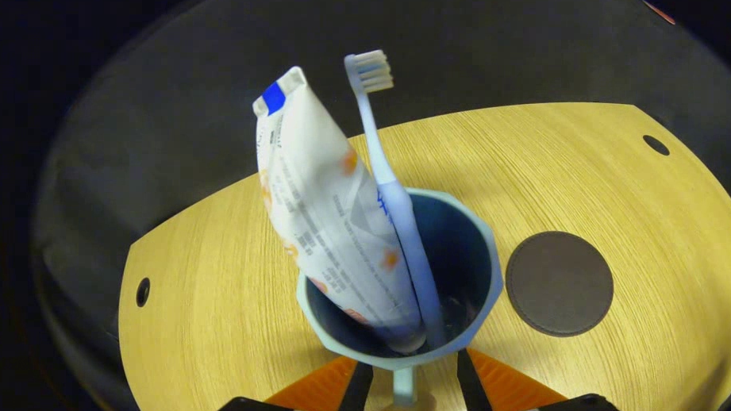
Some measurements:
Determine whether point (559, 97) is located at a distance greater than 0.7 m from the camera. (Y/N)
N
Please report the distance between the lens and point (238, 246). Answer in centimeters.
28.7 cm
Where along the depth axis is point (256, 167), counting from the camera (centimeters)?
35.2 cm
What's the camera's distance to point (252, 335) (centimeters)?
20.6 cm
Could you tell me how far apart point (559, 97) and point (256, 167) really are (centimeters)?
47.6 cm
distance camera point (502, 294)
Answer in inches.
6.7 in
